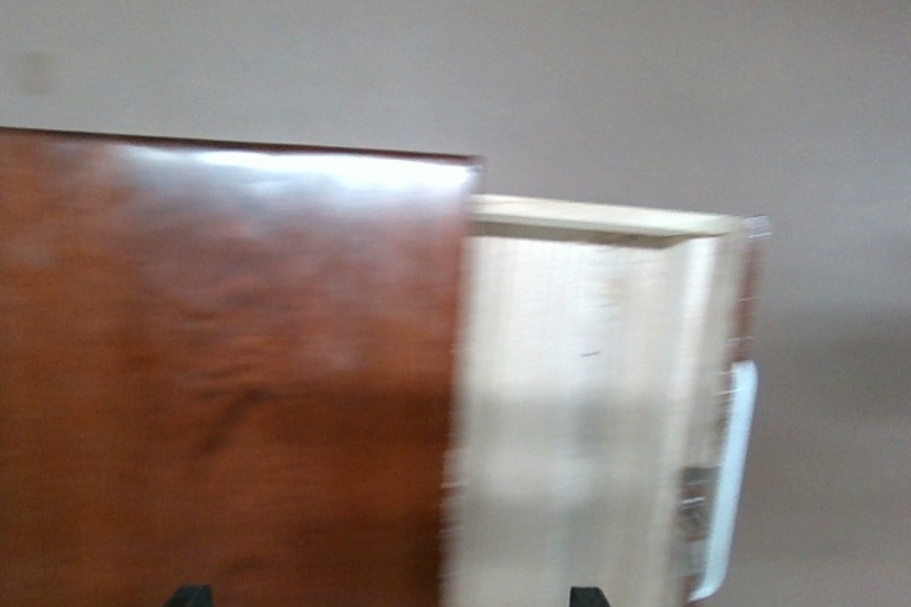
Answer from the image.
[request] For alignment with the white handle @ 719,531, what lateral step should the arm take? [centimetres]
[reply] Roughly 18.3 cm to the right.
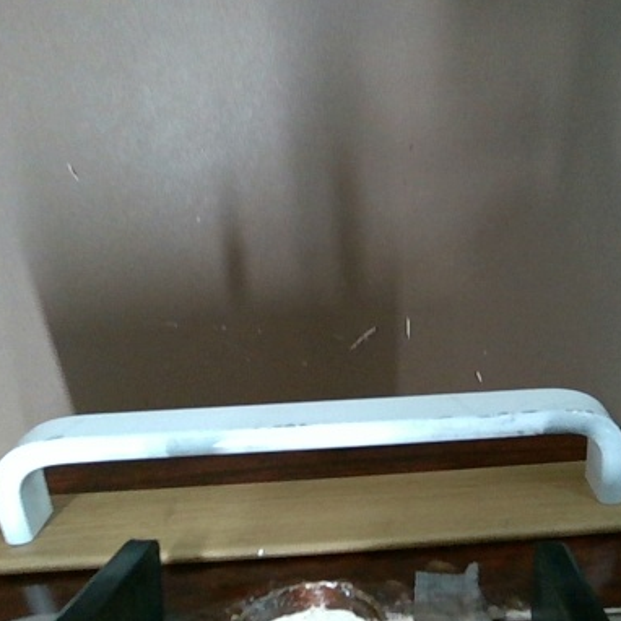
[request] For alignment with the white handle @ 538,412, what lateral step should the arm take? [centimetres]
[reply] Roughly 4.9 cm to the right.
